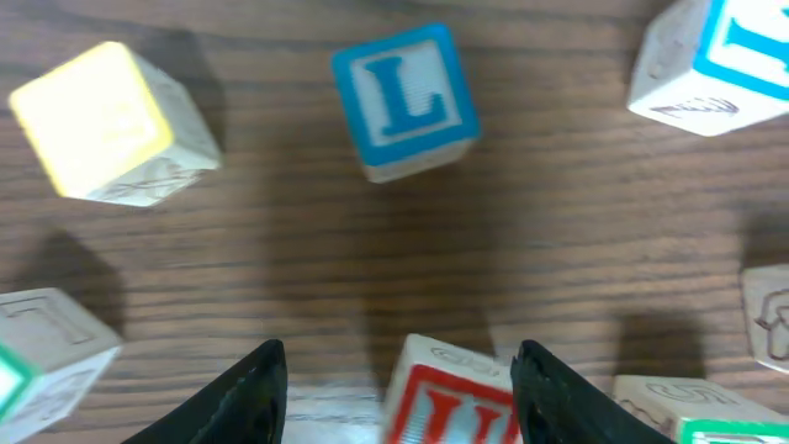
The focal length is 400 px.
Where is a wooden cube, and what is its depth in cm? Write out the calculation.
Location: (766, 279)
Edge pixels: (764, 267), (764, 364)
Size in the image = 364 - 267 = 97 px
Real size ≈ 3.0 cm
Distance from the camera = focal length × real size / size in the image = 400 × 3.0 / 97 = 12.4 cm
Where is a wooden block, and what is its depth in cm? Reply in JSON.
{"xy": [58, 344], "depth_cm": 10.6}
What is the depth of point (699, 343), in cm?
12.5
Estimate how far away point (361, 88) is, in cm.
9.8
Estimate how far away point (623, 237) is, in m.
0.127
